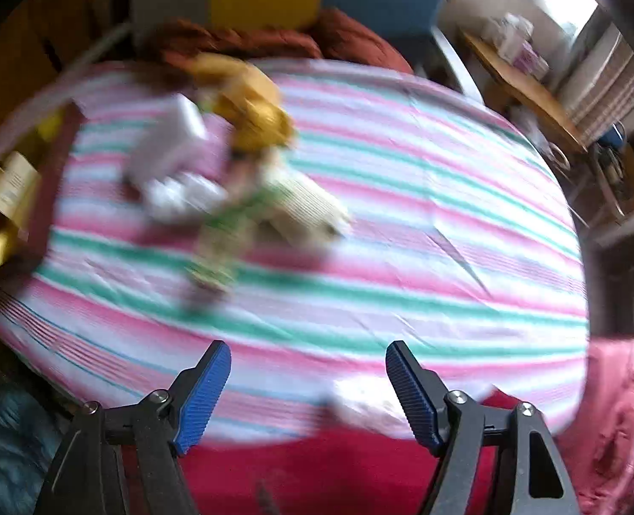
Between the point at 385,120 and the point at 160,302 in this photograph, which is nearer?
the point at 160,302

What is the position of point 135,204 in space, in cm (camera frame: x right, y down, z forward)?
(-18.3, -5.6, 21.7)

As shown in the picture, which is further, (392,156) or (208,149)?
(392,156)

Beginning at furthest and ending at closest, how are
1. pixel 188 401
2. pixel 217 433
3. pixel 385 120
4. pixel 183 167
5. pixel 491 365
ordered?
pixel 385 120 → pixel 491 365 → pixel 183 167 → pixel 217 433 → pixel 188 401

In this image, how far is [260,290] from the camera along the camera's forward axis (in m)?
0.22

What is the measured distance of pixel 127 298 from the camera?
0.19 meters

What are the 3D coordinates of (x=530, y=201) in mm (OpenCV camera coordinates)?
(428, -119, 389)

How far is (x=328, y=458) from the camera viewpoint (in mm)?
182

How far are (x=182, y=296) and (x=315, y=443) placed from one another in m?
0.18

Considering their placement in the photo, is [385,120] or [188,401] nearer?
[188,401]

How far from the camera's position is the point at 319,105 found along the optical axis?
0.31 metres

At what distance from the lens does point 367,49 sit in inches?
16.58

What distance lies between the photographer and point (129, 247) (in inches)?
8.04

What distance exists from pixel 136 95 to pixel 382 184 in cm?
36.5

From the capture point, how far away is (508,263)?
0.32 meters

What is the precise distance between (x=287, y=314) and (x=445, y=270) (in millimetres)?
188

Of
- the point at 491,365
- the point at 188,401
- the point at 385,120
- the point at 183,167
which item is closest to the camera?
the point at 188,401

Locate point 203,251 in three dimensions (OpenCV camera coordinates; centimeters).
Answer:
(-9.3, -0.5, 20.1)

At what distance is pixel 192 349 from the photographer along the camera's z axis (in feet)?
0.64

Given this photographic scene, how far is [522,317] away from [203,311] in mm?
419

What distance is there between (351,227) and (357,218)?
1.3cm

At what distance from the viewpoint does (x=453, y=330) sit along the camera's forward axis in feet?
0.85

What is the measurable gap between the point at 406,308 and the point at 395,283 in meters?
0.03
